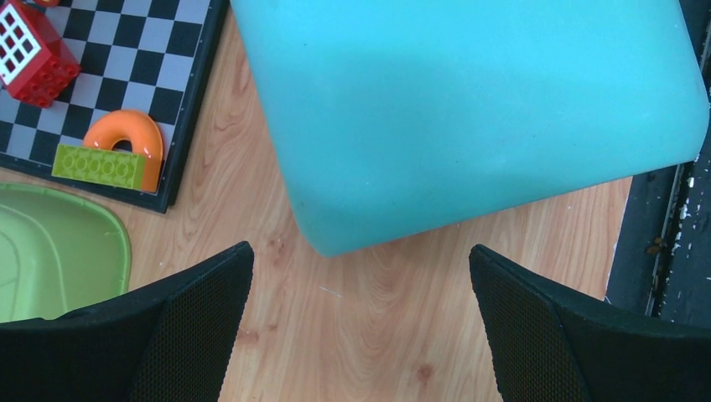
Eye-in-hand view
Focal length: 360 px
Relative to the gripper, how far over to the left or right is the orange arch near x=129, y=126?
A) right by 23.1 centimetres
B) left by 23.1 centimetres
B
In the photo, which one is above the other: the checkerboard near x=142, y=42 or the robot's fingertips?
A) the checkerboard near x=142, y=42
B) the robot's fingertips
A
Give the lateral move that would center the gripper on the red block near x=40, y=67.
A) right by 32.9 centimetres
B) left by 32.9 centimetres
B
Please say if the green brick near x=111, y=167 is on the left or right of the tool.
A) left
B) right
A
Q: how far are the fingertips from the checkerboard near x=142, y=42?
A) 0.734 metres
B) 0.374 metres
B
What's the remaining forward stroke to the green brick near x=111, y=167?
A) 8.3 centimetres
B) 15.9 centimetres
B
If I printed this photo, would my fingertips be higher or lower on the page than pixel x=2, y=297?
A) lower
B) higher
B
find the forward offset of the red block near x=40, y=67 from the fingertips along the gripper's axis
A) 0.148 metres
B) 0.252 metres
B
